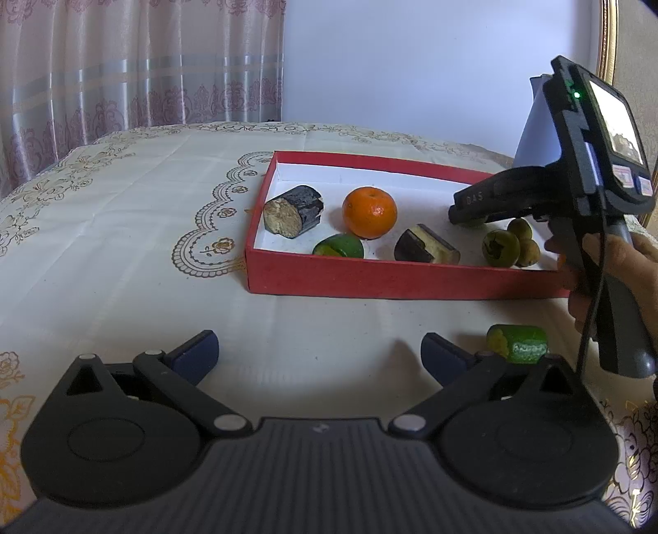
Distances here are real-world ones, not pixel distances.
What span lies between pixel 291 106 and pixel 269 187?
110.9 centimetres

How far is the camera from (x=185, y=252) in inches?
8.42

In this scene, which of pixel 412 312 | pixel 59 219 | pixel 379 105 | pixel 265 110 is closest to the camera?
pixel 412 312

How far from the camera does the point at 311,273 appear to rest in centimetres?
17.4

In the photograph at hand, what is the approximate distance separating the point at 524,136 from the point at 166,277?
2.042ft

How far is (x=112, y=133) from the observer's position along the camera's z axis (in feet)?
1.74

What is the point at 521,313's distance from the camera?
0.617ft

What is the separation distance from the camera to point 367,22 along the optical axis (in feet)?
2.92

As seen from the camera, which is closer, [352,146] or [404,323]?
[404,323]

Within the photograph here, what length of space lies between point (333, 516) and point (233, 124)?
0.64 m

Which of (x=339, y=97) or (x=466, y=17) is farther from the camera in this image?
(x=339, y=97)

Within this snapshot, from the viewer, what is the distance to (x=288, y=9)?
3.109ft

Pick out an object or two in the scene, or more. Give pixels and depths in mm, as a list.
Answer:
- tablecloth [123, 255]: 203 mm

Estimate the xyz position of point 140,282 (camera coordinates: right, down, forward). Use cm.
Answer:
(-12.3, 1.5, 18.2)

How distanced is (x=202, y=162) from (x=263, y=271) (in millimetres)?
271

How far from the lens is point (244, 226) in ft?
0.82

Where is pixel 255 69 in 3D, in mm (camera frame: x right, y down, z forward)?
(-269, -779, 1052)

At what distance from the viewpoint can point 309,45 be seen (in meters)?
1.02
